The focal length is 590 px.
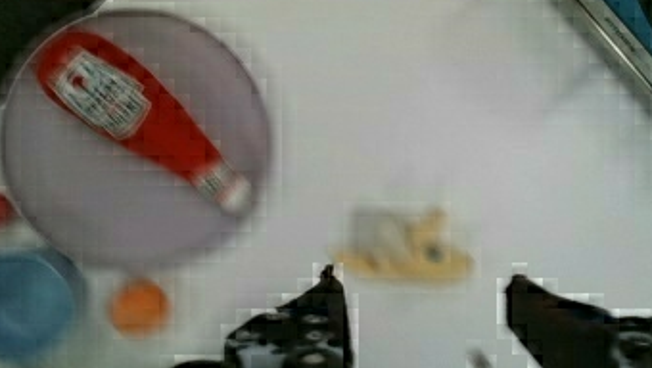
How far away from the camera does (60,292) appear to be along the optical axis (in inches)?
22.13

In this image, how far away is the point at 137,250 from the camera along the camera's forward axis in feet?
1.876

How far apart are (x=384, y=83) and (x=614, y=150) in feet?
0.755

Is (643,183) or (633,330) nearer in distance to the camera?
(633,330)

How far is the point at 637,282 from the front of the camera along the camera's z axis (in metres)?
0.574

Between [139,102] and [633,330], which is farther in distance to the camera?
[139,102]

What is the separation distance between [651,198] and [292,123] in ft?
1.156

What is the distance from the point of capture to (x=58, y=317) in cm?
55.7

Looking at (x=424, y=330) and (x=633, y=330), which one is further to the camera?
(x=424, y=330)

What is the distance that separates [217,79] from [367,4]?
6.45 inches

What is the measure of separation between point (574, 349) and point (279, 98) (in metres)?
0.468

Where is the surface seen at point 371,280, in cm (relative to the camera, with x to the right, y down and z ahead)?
(4.3, 9.4, 57.0)

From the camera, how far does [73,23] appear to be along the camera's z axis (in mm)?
564

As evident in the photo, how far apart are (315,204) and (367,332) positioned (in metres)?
0.133

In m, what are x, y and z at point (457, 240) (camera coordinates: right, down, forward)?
(0.127, 0.055, 0.572)

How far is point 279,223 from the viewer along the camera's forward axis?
22.52 inches

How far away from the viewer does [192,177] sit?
55.5 centimetres

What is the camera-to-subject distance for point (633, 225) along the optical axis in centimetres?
57.5

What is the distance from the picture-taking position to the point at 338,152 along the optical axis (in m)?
0.576

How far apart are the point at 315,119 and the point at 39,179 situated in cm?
27.3

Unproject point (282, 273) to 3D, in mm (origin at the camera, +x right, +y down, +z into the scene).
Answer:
(-42, 86, 569)
